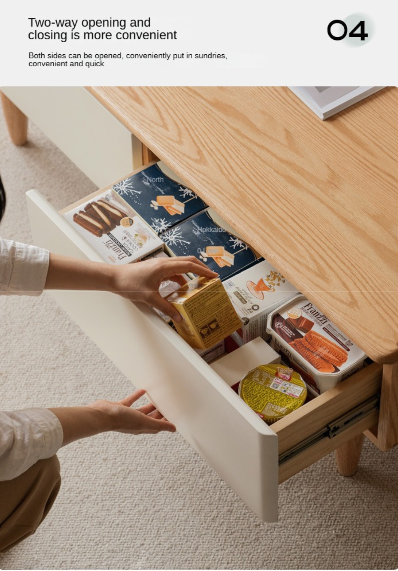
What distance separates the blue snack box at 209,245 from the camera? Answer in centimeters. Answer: ~200.8 centimeters
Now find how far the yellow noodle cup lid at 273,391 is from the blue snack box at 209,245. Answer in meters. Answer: ~0.294 meters
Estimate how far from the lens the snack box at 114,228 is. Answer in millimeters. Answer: ~2020 millimeters
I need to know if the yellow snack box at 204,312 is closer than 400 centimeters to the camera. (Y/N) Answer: Y
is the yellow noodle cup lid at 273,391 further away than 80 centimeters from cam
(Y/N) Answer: Y
